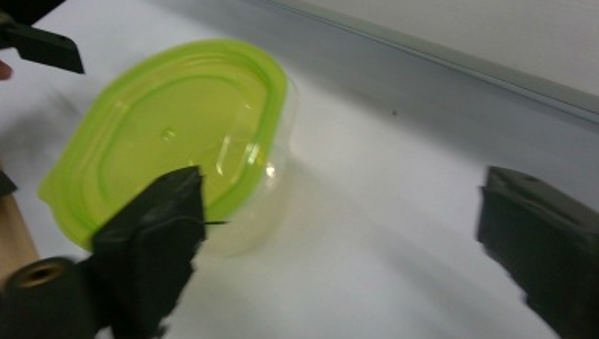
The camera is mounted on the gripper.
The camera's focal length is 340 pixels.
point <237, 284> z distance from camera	6.6 in.
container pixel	<174, 124>
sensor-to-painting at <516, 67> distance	Not in frame.
